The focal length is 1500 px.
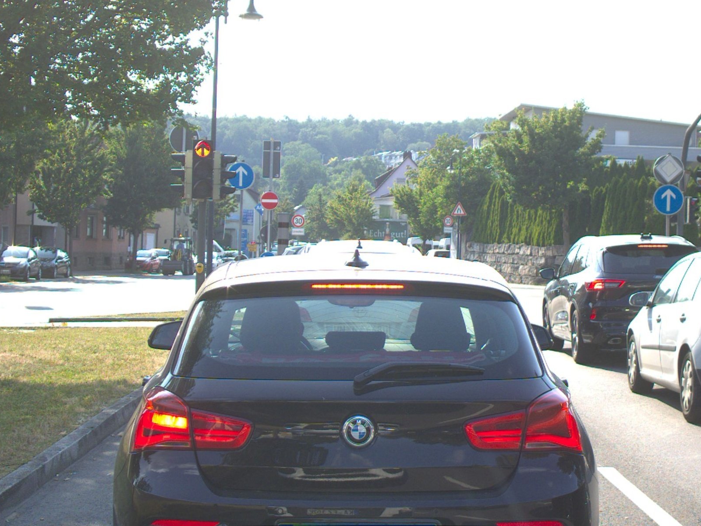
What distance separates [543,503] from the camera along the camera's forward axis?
4850mm

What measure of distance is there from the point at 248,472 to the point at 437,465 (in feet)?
2.03

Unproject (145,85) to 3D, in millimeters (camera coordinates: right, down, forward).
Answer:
(-2330, -2003, 17099)

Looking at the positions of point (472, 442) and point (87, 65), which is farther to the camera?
point (87, 65)

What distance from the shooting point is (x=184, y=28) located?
17.9m

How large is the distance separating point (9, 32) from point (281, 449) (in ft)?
35.8

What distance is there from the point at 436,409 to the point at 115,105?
12643 millimetres

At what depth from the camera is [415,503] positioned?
191 inches

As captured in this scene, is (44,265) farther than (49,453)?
Yes

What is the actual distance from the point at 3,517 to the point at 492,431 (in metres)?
3.80

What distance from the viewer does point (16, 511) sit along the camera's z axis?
322 inches

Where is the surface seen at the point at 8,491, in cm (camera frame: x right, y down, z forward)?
(-187, 124, 825)

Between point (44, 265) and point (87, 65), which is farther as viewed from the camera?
point (44, 265)

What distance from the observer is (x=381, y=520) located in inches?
190

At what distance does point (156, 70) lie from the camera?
53.6 feet

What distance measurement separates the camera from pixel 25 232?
78.8 meters

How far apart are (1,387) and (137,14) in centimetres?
495

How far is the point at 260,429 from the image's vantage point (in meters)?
4.90

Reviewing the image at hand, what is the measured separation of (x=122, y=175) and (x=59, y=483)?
7053 cm

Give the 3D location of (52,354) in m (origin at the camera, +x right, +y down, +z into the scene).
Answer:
(-3.72, 1.13, 18.74)

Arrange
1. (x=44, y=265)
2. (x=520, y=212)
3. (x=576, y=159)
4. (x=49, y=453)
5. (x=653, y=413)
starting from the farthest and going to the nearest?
(x=520, y=212)
(x=44, y=265)
(x=576, y=159)
(x=653, y=413)
(x=49, y=453)

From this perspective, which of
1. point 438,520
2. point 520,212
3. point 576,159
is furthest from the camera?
point 520,212

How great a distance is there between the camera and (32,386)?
46.4 feet
